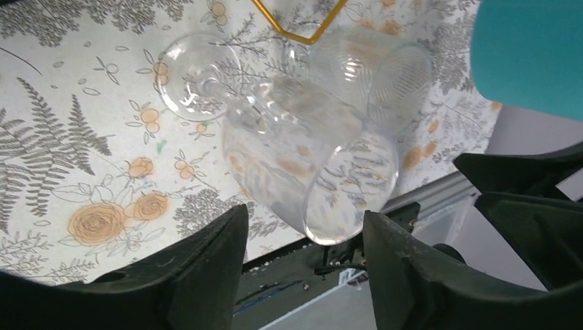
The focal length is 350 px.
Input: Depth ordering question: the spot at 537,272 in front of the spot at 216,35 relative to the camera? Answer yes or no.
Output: Yes
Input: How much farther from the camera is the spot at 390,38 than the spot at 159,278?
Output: The spot at 390,38 sits 6.3 inches further back.
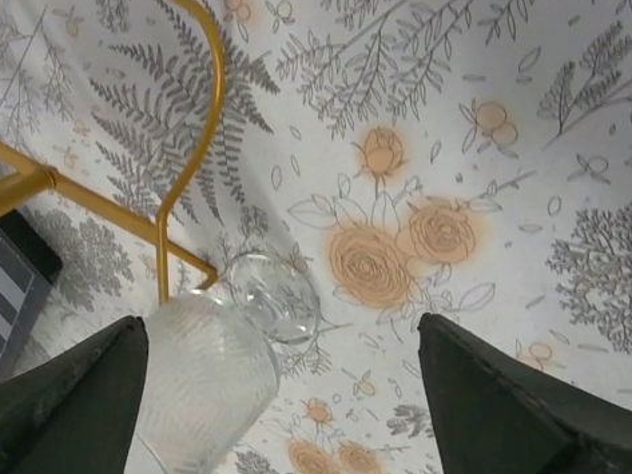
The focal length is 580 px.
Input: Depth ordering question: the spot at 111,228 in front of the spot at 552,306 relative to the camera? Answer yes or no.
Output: No
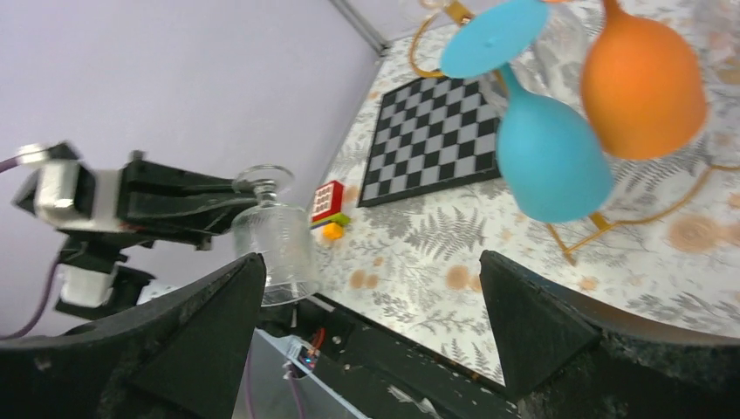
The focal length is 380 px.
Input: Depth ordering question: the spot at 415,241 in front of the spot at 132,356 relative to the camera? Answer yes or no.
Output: No
